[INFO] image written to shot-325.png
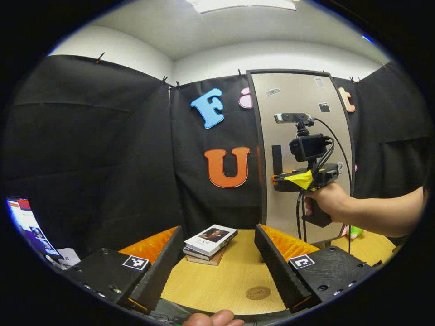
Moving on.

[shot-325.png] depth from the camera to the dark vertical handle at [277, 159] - 43.3cm
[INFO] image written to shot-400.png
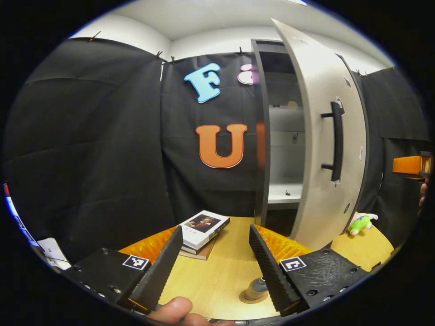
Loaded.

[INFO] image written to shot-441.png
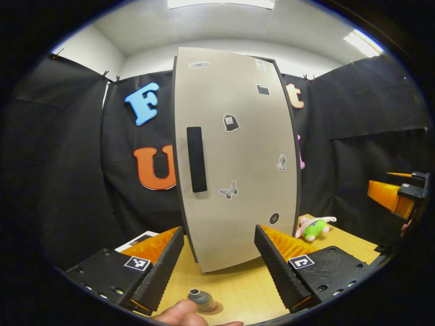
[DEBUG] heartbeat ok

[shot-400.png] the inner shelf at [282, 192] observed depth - 41.9cm
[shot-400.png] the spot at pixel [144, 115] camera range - 73.7cm
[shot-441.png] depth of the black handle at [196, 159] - 29.0cm
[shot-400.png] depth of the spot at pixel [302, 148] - 58.4cm
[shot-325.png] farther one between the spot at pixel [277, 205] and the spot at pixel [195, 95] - the spot at pixel [195, 95]
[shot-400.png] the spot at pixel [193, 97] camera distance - 86.0cm
